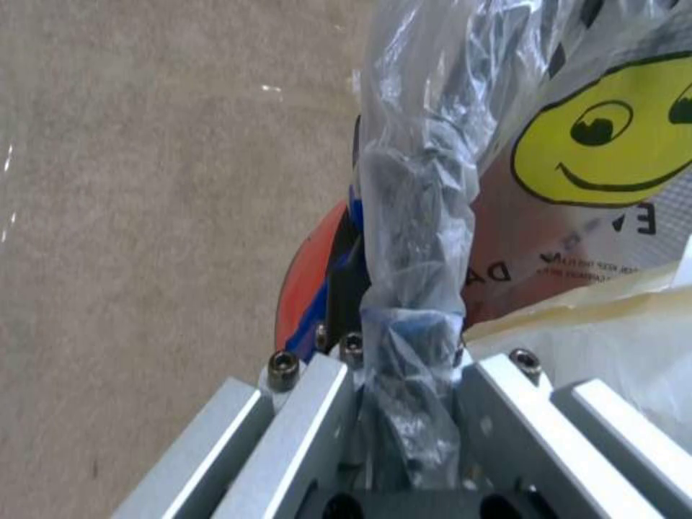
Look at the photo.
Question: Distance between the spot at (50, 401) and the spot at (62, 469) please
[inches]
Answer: 2.2 in.

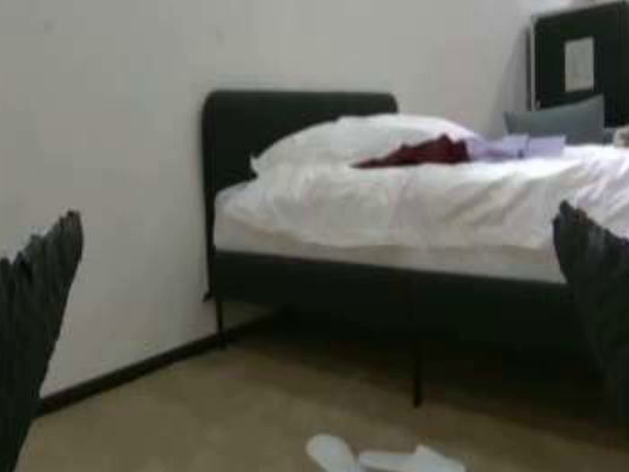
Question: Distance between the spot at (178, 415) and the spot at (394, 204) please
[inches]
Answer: 32.8 in.

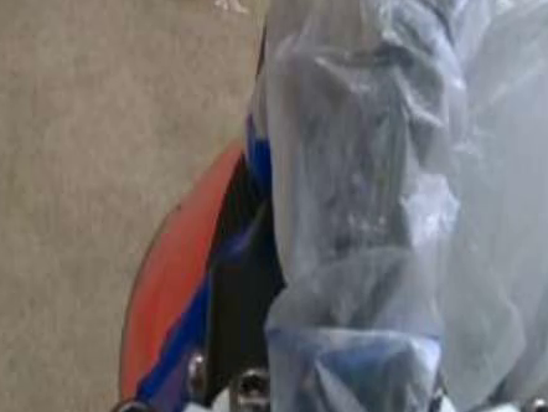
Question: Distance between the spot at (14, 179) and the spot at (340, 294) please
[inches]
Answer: 21.9 in.

